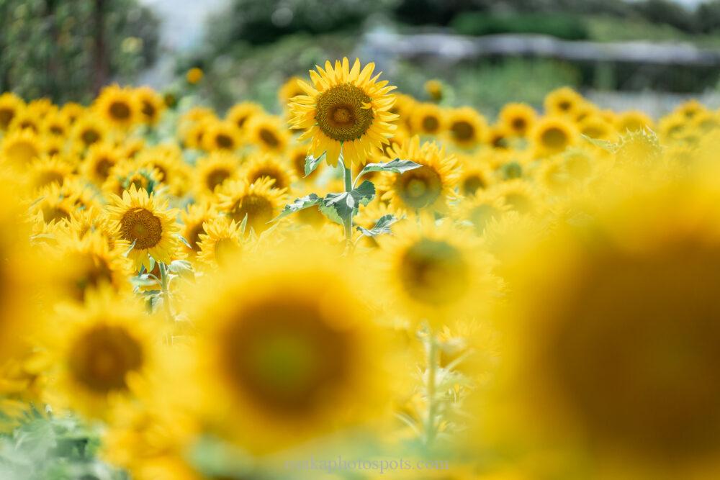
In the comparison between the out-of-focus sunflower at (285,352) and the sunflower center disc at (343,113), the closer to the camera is the out-of-focus sunflower.
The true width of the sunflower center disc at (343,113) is 0.09 m.
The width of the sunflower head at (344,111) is 0.16 m.
